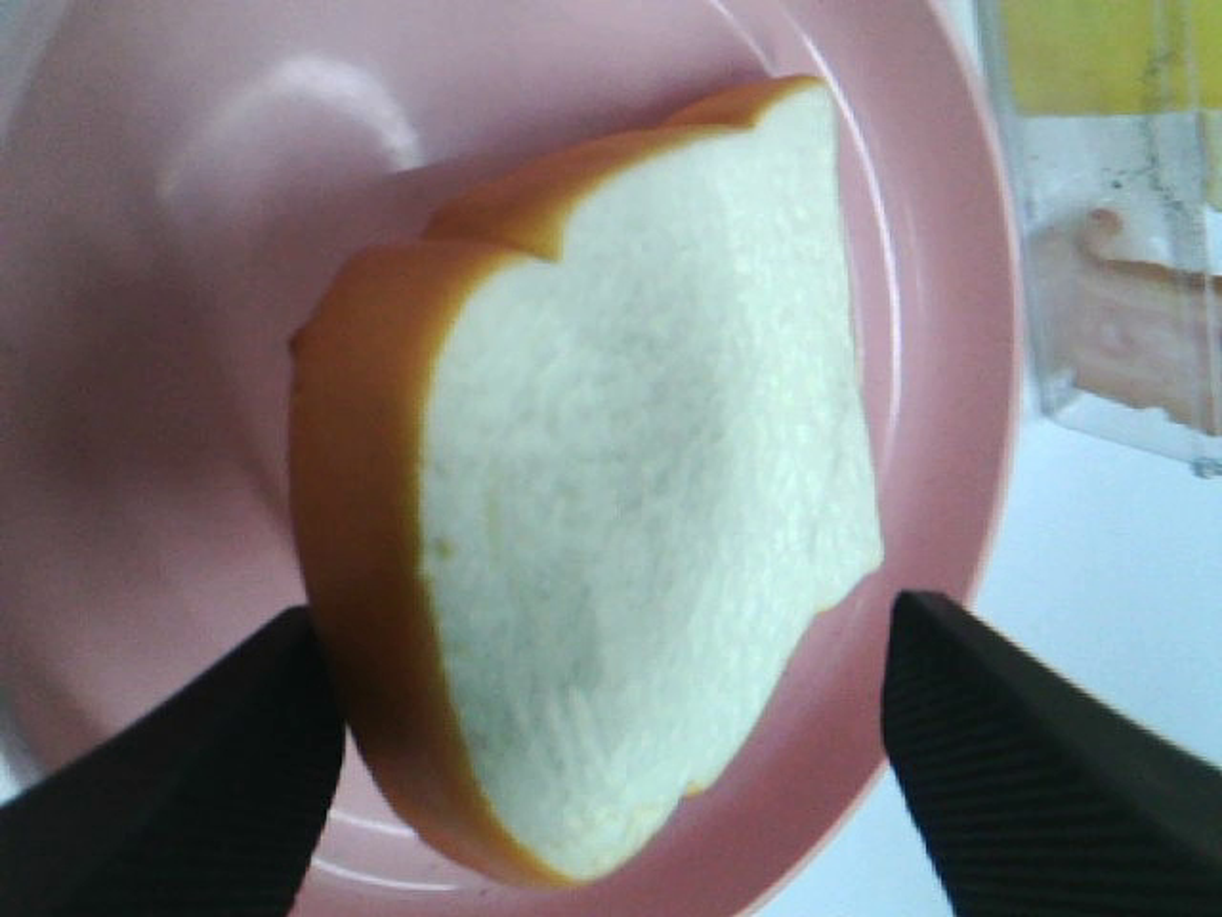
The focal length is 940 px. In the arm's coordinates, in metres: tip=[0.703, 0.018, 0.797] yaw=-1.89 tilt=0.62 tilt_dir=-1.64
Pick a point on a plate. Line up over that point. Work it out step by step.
Plate: pixel (205, 151)
Spot straight below the gripper: (606, 664)
Error right in the image ~ -0.031 m
Error up in the image ~ 0.064 m
Image right, in the arm's axes = (cos(yaw), sin(yaw)) = (cos(-1.89), sin(-1.89)) = (-0.314, -0.949)
Image up, in the arm's axes = (-sin(yaw), cos(yaw)) = (0.949, -0.314)
Move = error right * image right + error up * image up = -0.031 * (-0.314, -0.949) + 0.064 * (0.949, -0.314) = (0.070, 0.009) m
Target = tip + move = (0.703, 0.018) + (0.070, 0.009) = (0.773, 0.027) m
Length of the move = sqrt(0.070**2 + 0.009**2) = 0.071 m
Lined up already (within 0.02 m)? 0.071 >= 0.02, so no
